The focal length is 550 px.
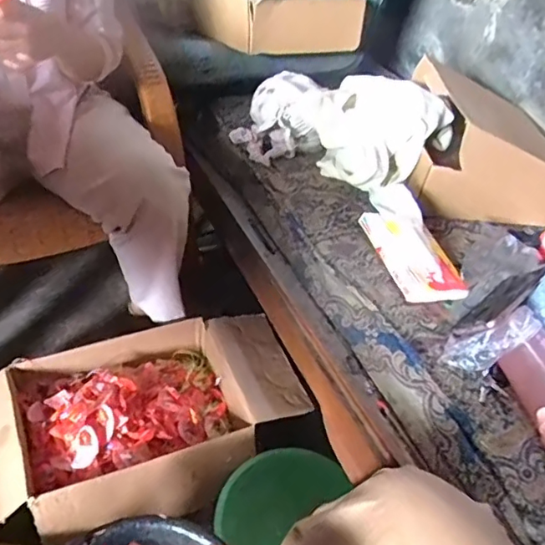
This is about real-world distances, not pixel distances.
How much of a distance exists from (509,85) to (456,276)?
0.478 m

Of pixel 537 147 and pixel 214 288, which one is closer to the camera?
pixel 537 147

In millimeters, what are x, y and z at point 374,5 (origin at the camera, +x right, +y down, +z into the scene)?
(191, -503, 1027)

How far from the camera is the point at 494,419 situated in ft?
2.103

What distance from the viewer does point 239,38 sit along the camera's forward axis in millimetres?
957

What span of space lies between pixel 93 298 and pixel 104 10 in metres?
0.547

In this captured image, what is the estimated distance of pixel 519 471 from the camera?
0.592m

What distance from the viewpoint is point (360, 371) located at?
73.6cm

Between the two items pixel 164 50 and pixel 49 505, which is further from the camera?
pixel 164 50

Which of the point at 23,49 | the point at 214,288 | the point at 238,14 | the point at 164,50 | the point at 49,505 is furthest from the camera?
the point at 214,288

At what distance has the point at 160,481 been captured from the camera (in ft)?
2.651

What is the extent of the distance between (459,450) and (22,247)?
2.218 ft

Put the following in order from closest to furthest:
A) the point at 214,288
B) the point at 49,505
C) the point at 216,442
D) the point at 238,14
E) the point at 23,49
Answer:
the point at 23,49 → the point at 49,505 → the point at 216,442 → the point at 238,14 → the point at 214,288

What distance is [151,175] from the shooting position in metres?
0.771

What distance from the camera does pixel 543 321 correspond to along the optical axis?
2.287 feet

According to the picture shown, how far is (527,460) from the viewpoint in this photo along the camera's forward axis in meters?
0.602

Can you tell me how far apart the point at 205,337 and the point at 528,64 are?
0.748 metres

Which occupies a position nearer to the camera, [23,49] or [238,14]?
[23,49]

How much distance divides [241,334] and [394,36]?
77.9cm

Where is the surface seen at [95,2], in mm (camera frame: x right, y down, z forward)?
(-265, -406, 818)

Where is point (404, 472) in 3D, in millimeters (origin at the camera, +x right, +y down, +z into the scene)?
(112, 170, 463)

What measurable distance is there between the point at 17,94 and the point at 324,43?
0.535 m

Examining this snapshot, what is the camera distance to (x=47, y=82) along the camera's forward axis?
2.670 feet
